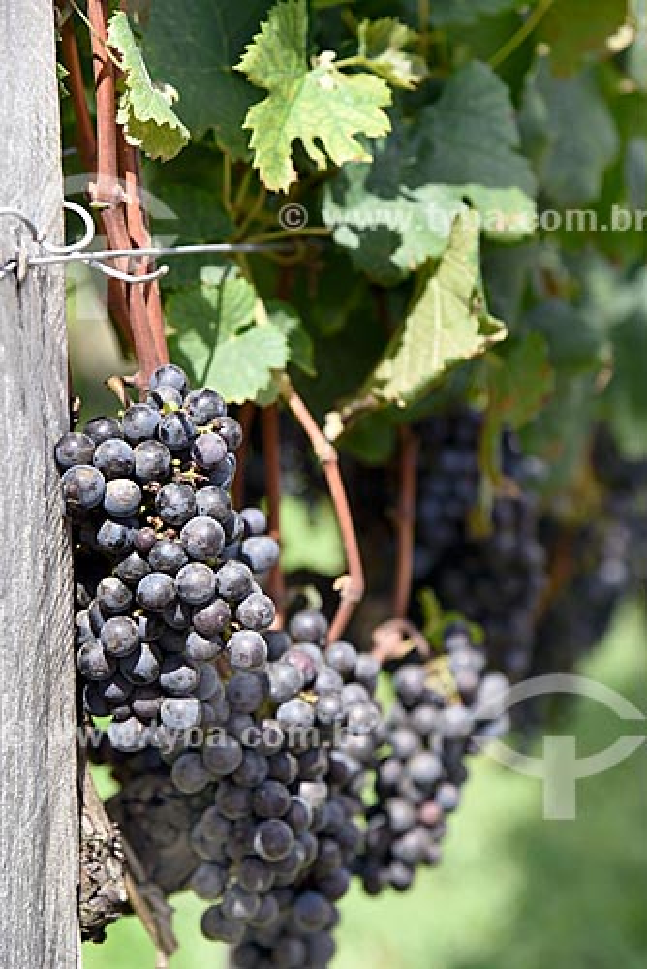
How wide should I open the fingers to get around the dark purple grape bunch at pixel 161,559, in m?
0.066 m.
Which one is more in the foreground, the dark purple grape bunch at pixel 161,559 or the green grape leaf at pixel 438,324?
The dark purple grape bunch.
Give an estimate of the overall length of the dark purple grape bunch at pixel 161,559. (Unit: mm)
117 mm.
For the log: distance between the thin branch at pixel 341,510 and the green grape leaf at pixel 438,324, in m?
0.082 m.
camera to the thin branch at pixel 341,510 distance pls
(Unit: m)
0.857 m.
